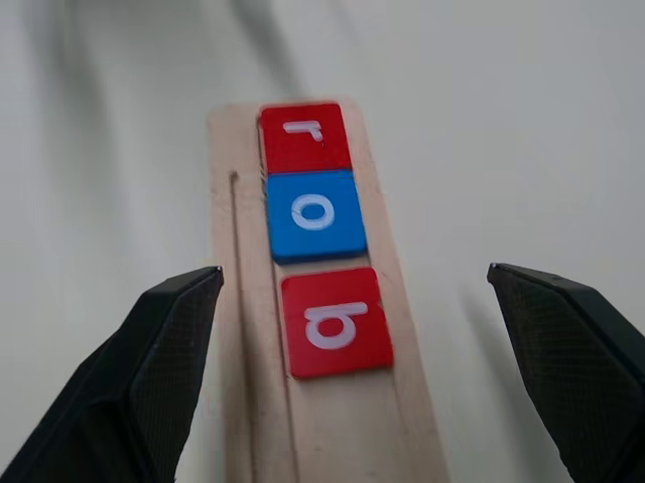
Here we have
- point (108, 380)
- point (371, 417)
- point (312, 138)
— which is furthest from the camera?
point (312, 138)

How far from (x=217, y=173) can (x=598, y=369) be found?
12.3 centimetres

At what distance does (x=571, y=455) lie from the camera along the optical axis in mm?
71

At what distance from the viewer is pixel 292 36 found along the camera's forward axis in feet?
0.58

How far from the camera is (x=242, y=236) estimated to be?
0.430 feet

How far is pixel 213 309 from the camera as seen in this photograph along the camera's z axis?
9.3 centimetres

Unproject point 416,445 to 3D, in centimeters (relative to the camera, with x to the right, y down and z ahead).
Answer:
(2.7, 5.6, 10.7)

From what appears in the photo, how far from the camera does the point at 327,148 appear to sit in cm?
14.4

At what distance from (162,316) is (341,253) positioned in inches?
2.66

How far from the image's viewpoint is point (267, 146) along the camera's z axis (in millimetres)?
143

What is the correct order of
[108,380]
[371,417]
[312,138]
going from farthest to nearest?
[312,138]
[371,417]
[108,380]

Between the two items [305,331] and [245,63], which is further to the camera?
[245,63]

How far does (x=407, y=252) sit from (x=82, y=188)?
12.1 centimetres

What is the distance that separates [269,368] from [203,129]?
0.309 feet

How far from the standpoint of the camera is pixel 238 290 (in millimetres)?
123

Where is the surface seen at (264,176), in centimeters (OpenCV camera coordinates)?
(-1.9, -2.3, 14.1)

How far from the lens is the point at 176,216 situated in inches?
5.56

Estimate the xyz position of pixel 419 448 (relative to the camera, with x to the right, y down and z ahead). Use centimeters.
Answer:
(2.8, 5.6, 10.7)

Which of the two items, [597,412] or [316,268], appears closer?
[597,412]

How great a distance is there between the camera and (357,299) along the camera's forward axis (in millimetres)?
119

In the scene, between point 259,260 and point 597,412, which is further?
point 259,260

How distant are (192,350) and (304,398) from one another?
0.141 feet

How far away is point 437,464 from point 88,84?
0.19m
